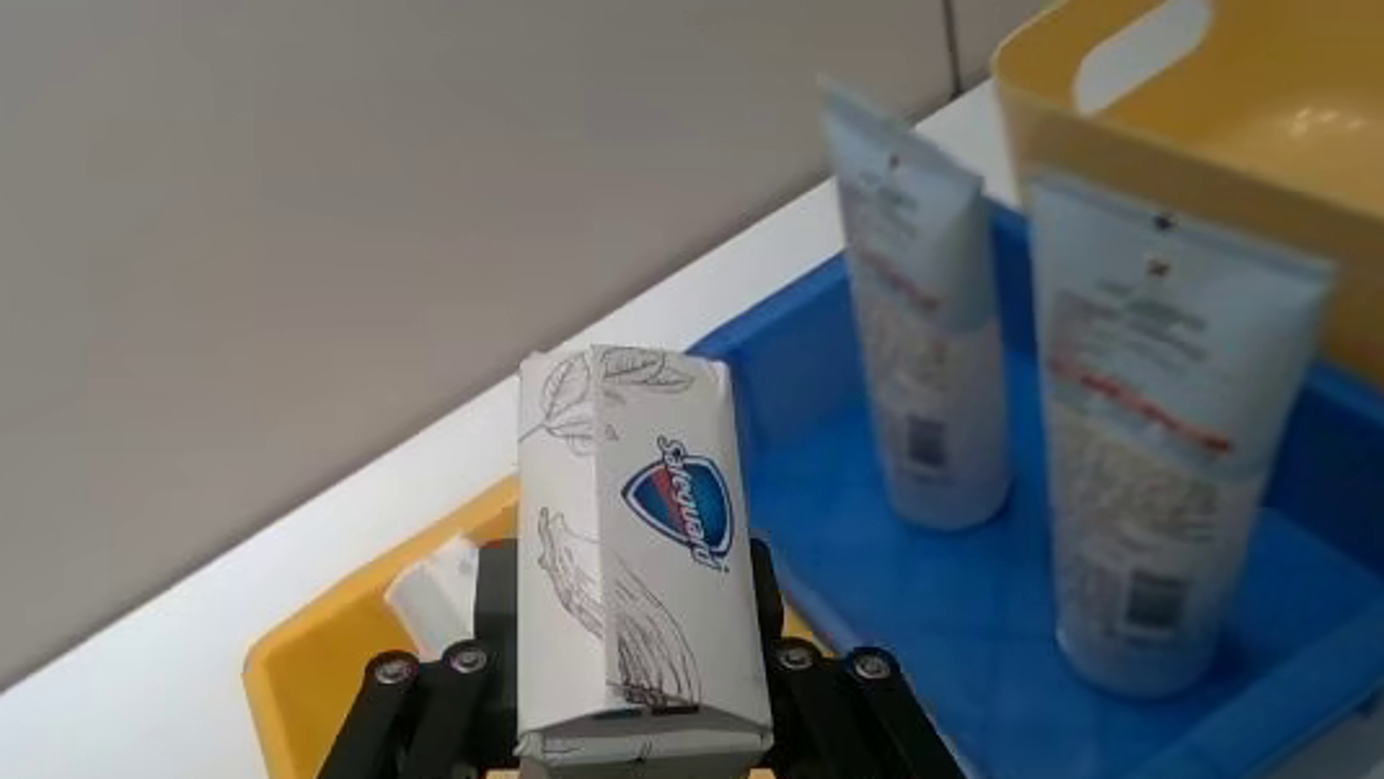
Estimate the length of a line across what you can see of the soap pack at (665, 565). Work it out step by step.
Actual span ≈ 3.3 cm
Opposite edges: (518, 571), (748, 563)
Span in pixels = sqrt((748 - 518)^2 + (571 - 563)^2) = 230 px
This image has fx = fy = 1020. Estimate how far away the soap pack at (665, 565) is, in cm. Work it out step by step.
Depth = focal length * actual span / span in pixels = 1020 * 3.3 / 230 = 14.6 cm
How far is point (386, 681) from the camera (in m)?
0.145
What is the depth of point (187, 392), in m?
0.490
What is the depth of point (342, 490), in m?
0.545
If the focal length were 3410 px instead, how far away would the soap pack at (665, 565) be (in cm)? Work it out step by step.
Depth = focal length * actual span / span in pixels = 3410 * 3.3 / 230 = 48.9 cm
